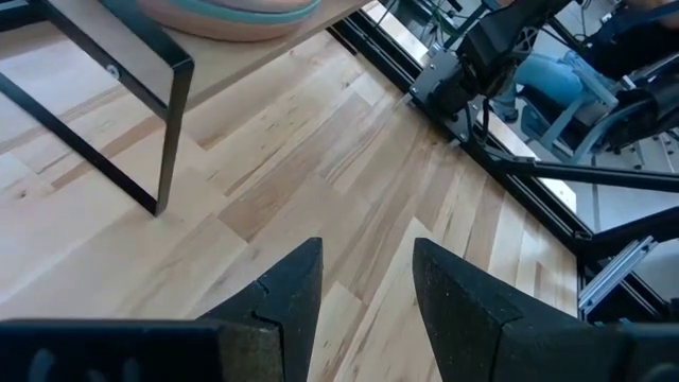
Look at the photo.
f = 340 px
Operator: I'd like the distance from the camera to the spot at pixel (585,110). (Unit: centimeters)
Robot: Approximately 178.8 cm
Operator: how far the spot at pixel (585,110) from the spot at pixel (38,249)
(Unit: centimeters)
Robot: Approximately 220.3 cm
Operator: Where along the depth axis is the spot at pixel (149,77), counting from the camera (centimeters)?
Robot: Approximately 17.1 cm
